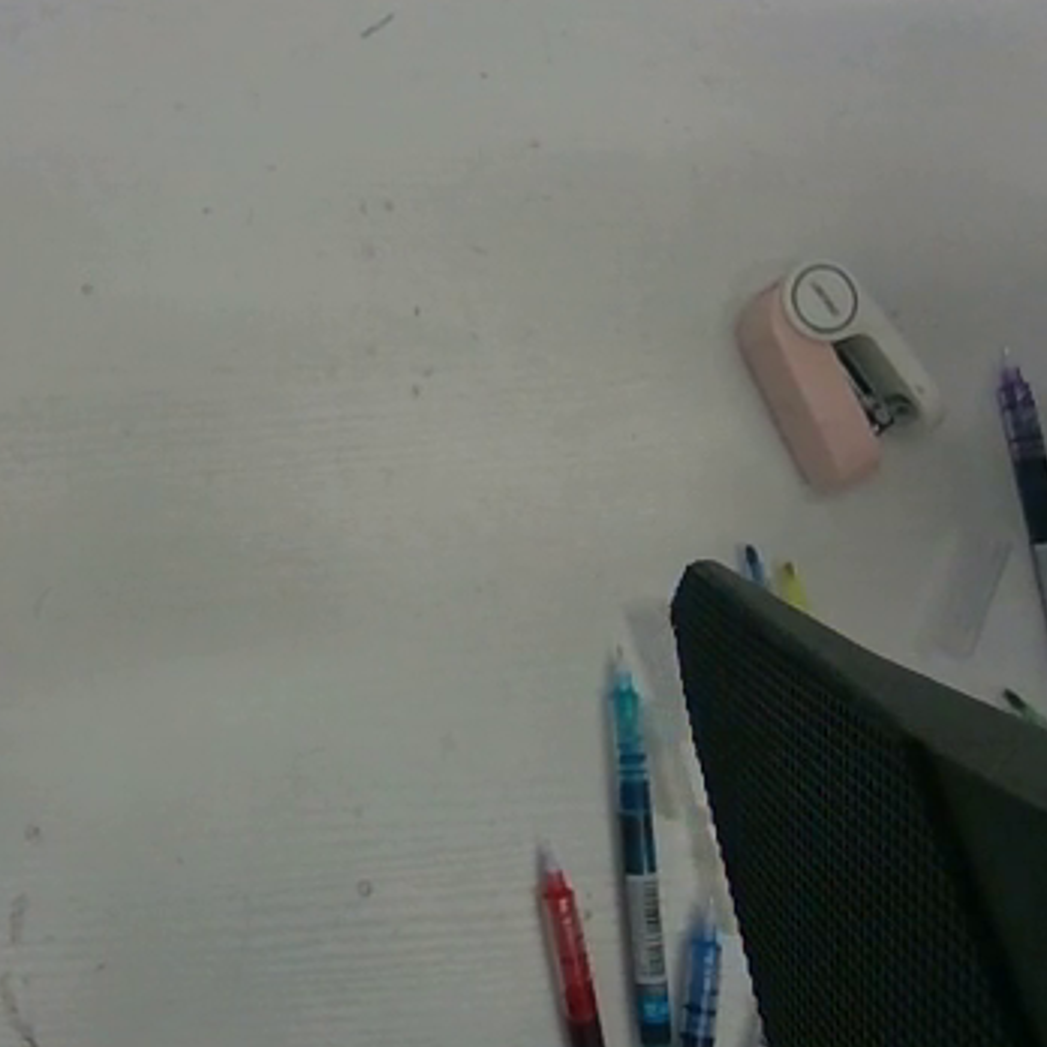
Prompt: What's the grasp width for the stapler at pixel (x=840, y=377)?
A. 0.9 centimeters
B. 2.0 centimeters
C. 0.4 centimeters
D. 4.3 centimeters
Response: D

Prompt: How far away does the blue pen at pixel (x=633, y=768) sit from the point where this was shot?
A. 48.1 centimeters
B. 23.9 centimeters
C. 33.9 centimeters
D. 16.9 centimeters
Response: C

